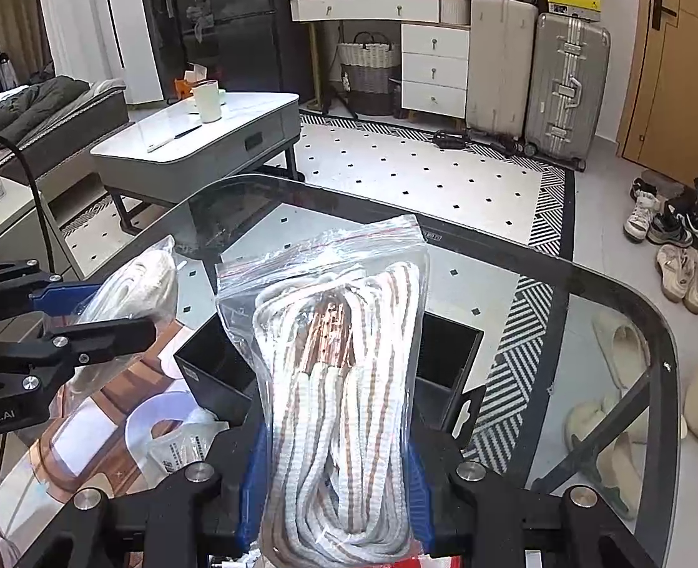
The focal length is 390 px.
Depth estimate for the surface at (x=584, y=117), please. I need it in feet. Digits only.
4.5
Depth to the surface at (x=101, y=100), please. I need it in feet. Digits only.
4.7
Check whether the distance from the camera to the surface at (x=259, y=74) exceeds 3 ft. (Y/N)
Y
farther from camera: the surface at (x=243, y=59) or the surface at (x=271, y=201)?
surface at (x=243, y=59)
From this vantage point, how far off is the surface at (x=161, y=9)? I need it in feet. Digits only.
6.8
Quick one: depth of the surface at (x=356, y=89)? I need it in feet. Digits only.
6.5
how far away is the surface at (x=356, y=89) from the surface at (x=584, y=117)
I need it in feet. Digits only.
4.0
